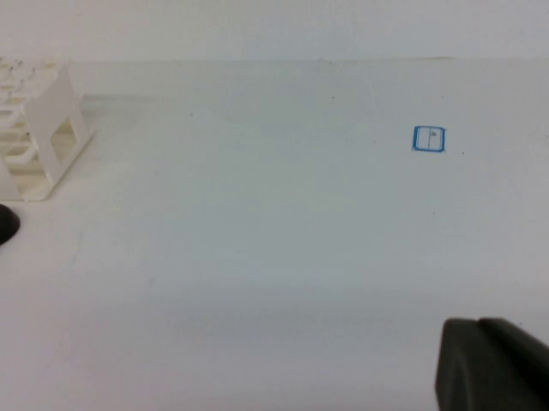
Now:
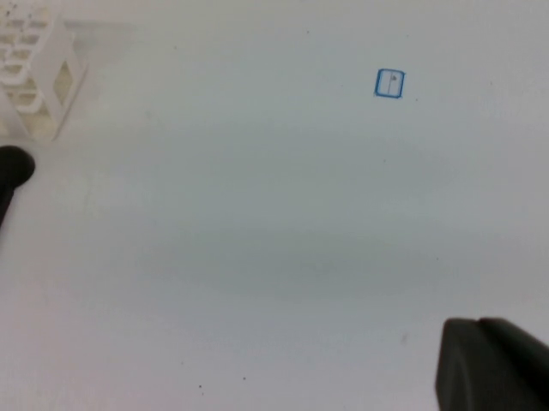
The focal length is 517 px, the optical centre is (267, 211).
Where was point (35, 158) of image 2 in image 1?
[21, 218]
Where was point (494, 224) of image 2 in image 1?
out of view
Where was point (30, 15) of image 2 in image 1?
[34, 69]
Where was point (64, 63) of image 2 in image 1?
[67, 120]
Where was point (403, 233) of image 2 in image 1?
[470, 293]
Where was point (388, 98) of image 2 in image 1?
[428, 152]
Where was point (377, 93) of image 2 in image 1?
[415, 148]
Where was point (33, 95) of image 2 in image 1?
[27, 147]
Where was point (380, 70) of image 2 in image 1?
[416, 127]
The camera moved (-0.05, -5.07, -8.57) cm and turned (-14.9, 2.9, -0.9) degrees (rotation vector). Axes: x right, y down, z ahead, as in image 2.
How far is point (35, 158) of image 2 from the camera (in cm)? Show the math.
In image 1: (21, 218)
Lens distortion: small
With the camera's turn undone = (21, 218) rotated by (14.9, -2.9, 0.9) degrees = (-20, 75)
Shift in y = 75 - 158 = -83 px
Pixels from centre = 75 - 211 = -136 px
Depth = (focal length * move down - pixels from centre * move ahead) / shift = (517 * (-5.07) - (-136) * (-8.57)) / (-83) = (-2621.19 - 1165.52) / (-83) = -3786.71 / (-83) = 45.6 cm
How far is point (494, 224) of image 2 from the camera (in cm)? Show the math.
In image 1: out of view, so can't triangulate
Estimated depth: about 43.0 cm
